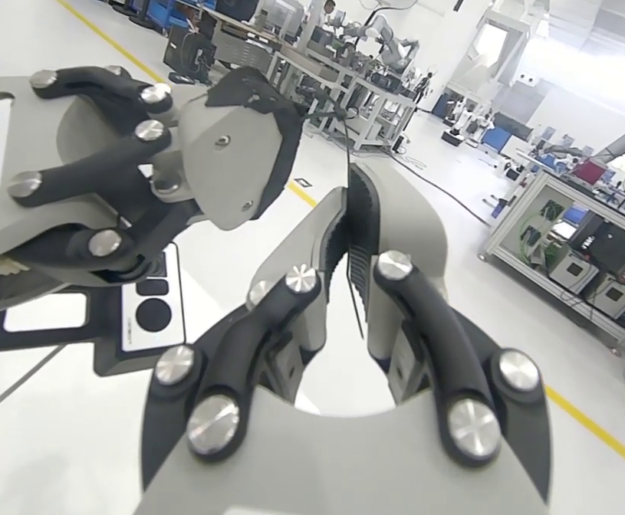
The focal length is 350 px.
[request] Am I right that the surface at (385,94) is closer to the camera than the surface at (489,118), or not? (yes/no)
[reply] yes
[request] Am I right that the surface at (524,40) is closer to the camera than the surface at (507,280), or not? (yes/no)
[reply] no
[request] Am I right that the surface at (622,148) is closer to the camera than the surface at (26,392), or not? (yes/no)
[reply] no
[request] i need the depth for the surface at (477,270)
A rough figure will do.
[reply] approximately 2.8 metres
